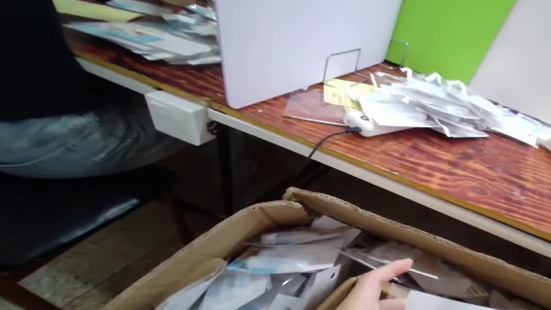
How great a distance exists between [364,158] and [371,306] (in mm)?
298

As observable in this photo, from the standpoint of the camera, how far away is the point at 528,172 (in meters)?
0.434

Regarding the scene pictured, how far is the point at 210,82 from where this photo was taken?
2.005ft

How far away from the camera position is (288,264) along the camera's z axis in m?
0.383

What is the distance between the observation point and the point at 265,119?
1.745 feet

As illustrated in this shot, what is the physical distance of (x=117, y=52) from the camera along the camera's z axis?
674 mm

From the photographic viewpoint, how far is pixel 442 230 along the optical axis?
3.671 ft

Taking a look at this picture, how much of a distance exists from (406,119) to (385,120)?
43 mm

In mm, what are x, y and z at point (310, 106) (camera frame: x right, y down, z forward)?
(68, -119, 596)

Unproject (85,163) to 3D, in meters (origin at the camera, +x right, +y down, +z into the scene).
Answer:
(-0.331, 0.029, 0.750)

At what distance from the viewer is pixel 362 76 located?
2.562 feet

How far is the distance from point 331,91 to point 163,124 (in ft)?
1.014

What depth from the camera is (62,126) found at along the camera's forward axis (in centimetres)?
69.0

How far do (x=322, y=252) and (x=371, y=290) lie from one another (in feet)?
0.656

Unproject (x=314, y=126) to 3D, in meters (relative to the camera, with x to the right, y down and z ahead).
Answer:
(0.064, -0.060, 0.508)

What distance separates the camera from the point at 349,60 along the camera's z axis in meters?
0.722
